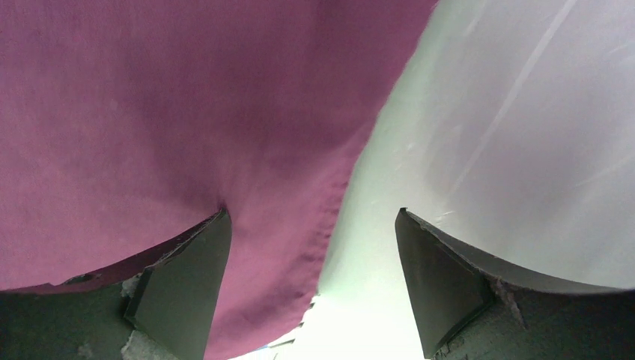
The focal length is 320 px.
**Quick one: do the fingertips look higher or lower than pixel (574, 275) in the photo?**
Higher.

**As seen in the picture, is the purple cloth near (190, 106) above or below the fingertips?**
Above.

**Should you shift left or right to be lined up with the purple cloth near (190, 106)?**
Left.

